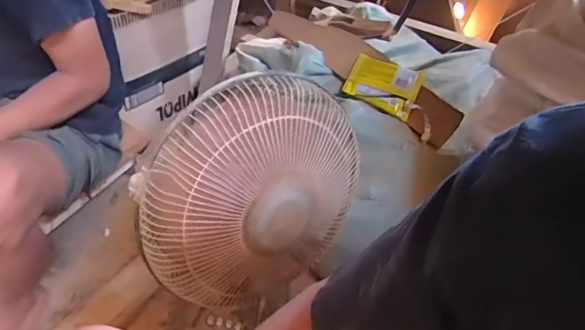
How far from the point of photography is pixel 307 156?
2.020ft

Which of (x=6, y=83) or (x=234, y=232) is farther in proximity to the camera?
(x=6, y=83)

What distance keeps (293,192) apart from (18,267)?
41.6 cm

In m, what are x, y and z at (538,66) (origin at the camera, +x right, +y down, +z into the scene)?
(0.310, -0.124, 0.595)

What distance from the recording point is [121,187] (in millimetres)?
1228

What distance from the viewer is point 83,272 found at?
1054mm

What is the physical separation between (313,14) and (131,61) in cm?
45.8

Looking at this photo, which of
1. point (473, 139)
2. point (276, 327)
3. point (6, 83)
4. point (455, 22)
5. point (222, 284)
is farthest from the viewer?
point (455, 22)

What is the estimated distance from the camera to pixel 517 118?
2.087 ft

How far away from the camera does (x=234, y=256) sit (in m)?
0.61

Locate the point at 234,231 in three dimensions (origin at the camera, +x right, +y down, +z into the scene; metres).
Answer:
(-0.072, 0.083, 0.590)

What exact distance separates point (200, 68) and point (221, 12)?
0.529ft

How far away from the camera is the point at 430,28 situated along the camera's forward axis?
1.55 m

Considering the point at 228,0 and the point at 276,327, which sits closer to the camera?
the point at 276,327

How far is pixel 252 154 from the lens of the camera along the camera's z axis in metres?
0.57

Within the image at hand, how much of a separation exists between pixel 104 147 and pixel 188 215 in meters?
0.49

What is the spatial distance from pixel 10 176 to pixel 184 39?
72.1cm

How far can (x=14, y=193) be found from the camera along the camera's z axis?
1.958 ft

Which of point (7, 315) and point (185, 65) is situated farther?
point (185, 65)

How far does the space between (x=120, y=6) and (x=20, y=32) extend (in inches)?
13.30

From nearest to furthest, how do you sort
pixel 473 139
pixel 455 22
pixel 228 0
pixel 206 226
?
pixel 206 226, pixel 473 139, pixel 228 0, pixel 455 22

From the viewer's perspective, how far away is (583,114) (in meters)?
0.22

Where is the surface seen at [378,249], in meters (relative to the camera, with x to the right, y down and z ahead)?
(0.062, 0.060, 0.340)
